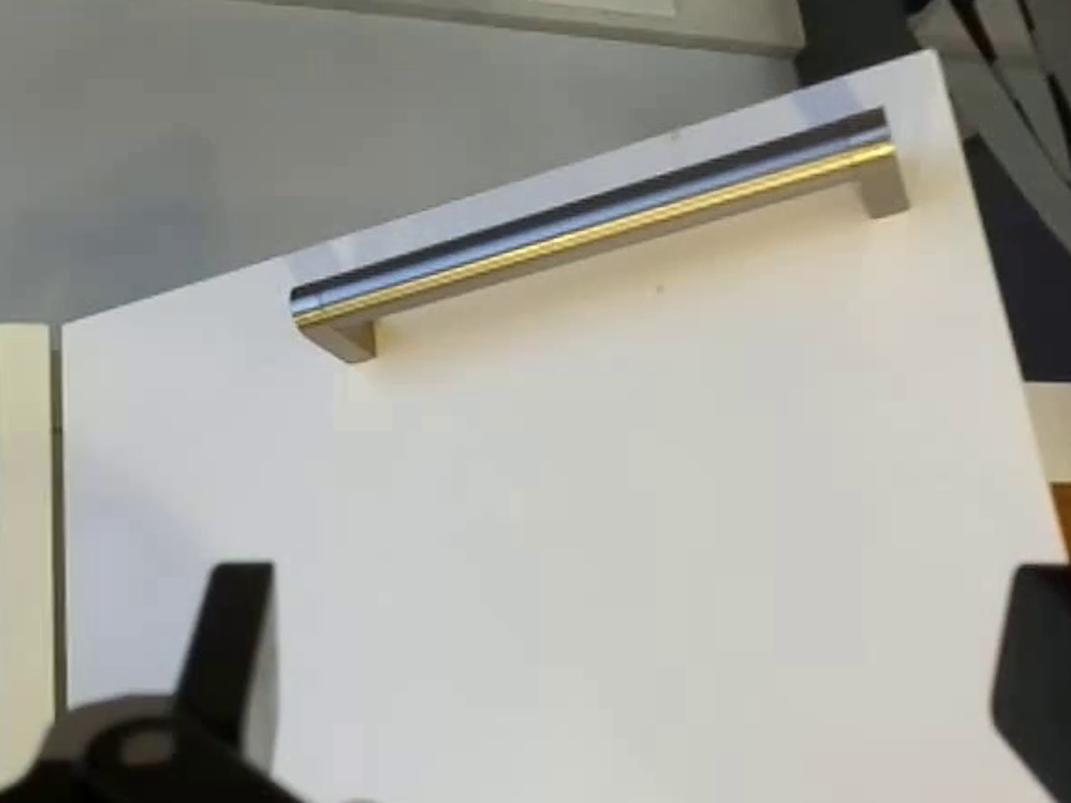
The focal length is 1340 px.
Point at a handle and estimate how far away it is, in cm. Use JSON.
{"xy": [840, 154], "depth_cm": 34.9}
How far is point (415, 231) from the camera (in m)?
0.42
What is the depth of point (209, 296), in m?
0.46
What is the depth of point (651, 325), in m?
0.39
